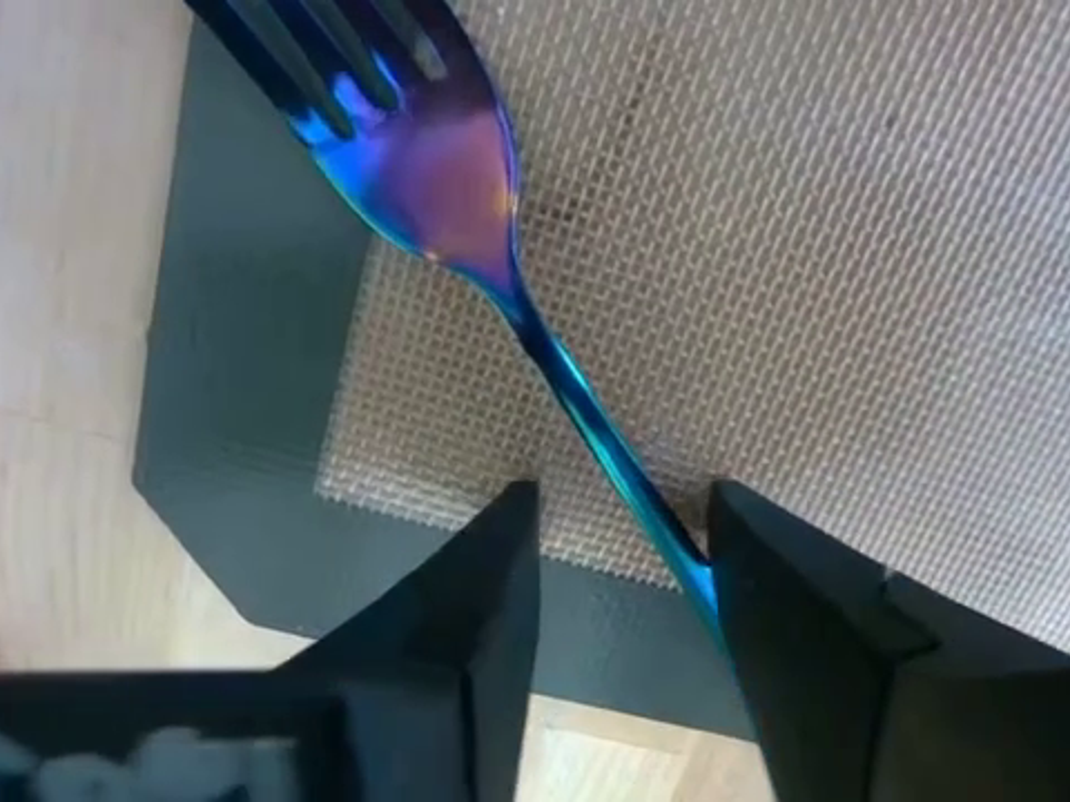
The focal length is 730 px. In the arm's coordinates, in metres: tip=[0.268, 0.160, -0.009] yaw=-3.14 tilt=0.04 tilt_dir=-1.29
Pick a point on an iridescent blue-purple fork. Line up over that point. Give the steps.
Iridescent blue-purple fork: at (455, 165)
Where the gripper would land: (643, 521)
Error right in the picture ~ -0.025 m
Error up in the picture ~ 0.051 m
Picture right, in the arm's axes = (cos(yaw), sin(yaw)) = (cos(-3.14), sin(-3.14)) = (-1.000, -0.002)
Picture up, in the arm's axes = (-sin(yaw), cos(yaw)) = (0.002, -1.000)
Move = error right * picture right + error up * picture up = -0.025 * (-1.000, -0.002) + 0.051 * (0.002, -1.000) = (0.025, -0.051) m
New position = tip + move = (0.268, 0.160) + (0.025, -0.051) = (0.293, 0.109) m
Distance to move = sqrt(0.025**2 + (-0.051)**2) = 0.057 m
Lined up to begin with (within 0.02 m)? 0.057 >= 0.02, so no
